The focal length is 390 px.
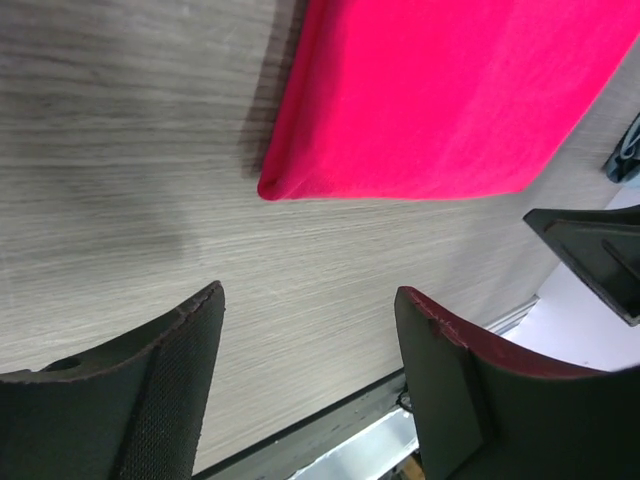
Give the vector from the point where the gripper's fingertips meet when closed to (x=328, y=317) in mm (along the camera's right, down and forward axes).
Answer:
(8, 32, 115)

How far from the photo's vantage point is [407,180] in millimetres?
176

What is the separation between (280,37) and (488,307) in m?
0.513

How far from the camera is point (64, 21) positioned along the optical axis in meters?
0.090

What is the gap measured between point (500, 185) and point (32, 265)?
241mm

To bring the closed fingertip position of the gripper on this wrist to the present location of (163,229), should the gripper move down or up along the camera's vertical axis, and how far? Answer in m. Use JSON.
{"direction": "up", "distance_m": 0.023}

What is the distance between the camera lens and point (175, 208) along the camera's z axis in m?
0.139

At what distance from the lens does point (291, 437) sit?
14.76 inches

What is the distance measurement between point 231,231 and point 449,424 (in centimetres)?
10.9

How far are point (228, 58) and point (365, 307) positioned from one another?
0.694 ft

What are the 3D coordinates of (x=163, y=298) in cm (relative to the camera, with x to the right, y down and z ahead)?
(-6.5, 2.3, 16.2)

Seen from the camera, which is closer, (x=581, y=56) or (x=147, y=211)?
(x=147, y=211)

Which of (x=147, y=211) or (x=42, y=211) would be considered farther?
(x=147, y=211)

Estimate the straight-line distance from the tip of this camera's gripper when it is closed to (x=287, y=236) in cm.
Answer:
4.4

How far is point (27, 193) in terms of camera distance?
10.7cm

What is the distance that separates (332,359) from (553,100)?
233 mm

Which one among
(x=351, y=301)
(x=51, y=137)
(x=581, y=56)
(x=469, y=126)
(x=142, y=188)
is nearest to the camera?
(x=51, y=137)

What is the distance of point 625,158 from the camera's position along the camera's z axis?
43.2 centimetres

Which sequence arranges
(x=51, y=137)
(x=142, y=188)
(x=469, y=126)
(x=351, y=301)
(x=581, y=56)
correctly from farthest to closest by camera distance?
(x=351, y=301) → (x=581, y=56) → (x=469, y=126) → (x=142, y=188) → (x=51, y=137)

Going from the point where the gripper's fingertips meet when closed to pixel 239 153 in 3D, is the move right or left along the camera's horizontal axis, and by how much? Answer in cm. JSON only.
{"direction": "left", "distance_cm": 2.6}

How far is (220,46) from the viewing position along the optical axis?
0.373 feet

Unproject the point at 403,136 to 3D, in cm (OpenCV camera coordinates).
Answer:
(3.3, -4.2, 15.6)

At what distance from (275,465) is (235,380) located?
207 mm

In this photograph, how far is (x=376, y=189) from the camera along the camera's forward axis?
0.557 ft

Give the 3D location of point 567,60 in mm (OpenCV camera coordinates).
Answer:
(129, -95, 204)

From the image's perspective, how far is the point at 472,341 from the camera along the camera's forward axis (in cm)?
8.7

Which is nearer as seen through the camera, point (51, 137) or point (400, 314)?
point (51, 137)
